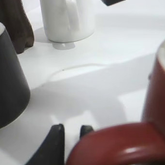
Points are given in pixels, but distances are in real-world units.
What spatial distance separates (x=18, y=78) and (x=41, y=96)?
0.041m

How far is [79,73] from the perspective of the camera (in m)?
0.301

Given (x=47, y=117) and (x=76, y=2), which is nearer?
(x=47, y=117)

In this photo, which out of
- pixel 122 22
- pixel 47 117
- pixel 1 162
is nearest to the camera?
pixel 1 162

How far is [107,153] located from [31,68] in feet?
0.891

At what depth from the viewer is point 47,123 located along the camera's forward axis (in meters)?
0.229

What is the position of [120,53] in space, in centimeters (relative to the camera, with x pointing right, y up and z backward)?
(5.3, 4.0, -33.0)

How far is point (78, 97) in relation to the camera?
0.259 m

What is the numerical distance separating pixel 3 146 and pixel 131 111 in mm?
124

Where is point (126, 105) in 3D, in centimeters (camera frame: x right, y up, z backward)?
(4.4, -2.3, -23.8)

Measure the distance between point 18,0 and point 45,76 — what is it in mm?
127

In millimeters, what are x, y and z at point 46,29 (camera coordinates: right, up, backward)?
(-61, 89, -391)

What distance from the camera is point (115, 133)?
0.077m

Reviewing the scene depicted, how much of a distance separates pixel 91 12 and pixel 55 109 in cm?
19.4

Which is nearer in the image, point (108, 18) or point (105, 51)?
point (105, 51)

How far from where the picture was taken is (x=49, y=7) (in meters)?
0.358

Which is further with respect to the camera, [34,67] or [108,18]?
[108,18]

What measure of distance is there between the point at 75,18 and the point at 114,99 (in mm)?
162

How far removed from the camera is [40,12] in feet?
1.793

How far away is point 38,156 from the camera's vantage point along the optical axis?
0.086 meters

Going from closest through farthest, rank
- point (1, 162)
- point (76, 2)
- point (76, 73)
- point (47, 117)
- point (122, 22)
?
point (1, 162) < point (47, 117) < point (76, 73) < point (76, 2) < point (122, 22)

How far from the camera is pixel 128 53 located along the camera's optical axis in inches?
12.95

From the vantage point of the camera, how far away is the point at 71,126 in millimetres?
222
